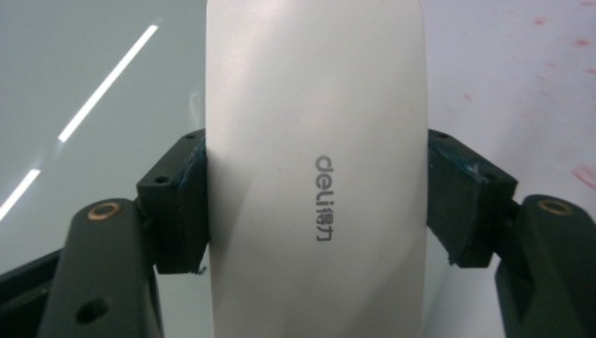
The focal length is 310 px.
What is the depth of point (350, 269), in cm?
9.1
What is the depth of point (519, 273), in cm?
6.3
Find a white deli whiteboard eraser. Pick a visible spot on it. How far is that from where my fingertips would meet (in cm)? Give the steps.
Where the fingertips would meet: pixel (311, 155), depth ~ 10.8 cm
White deli whiteboard eraser: pixel (316, 127), depth ~ 8.8 cm
Ahead = object depth - fingertip depth = 8.8 - 10.8 = -2.0 cm
Right of the fingertips ~ 0.1 cm
Down from the fingertips ~ -0.7 cm
Total distance = sqrt(ahead**2 + right**2 + down**2) = sqrt((-2.0)**2 + 0.1**2 + (-0.7)**2) = 2.1 cm
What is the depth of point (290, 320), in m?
0.091
